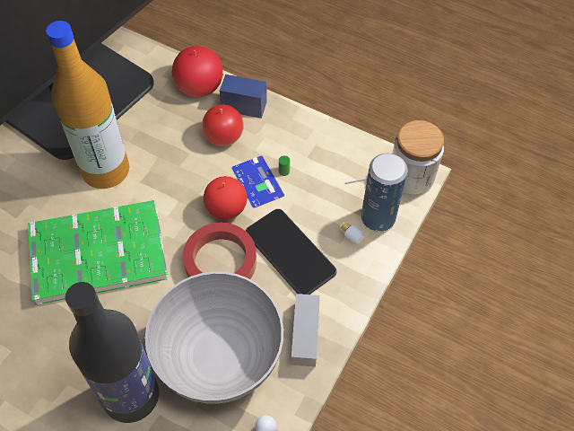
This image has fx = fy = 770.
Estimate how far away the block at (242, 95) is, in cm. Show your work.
Physical span ≈ 7.7 cm
Edges: (220, 91), (267, 100)
Span in pixels = √((267 − 220)² + (100 − 91)²) = 48 px
Distance from the camera = focal length × physical span / span in pixels = 770 × 7.7 / 48 = 123.5 cm
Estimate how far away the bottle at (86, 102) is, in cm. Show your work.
Physical span ≈ 7.3 cm
Edges: (58, 113), (108, 94)
Span in pixels = √((108 − 58)² + (113 − 94)²) = 53 px
Distance from the camera = focal length × physical span / span in pixels = 770 × 7.3 / 53 = 106.1 cm
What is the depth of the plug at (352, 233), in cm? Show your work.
Physical span ≈ 3.8 cm
Edges: (341, 224), (360, 240)
Span in pixels = √((360 − 341)² + (240 − 224)²) = 25 px
Distance from the camera = focal length × physical span / span in pixels = 770 × 3.8 / 25 = 117.0 cm
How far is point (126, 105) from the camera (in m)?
1.27
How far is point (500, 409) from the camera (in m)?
1.76
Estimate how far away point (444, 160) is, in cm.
212.9
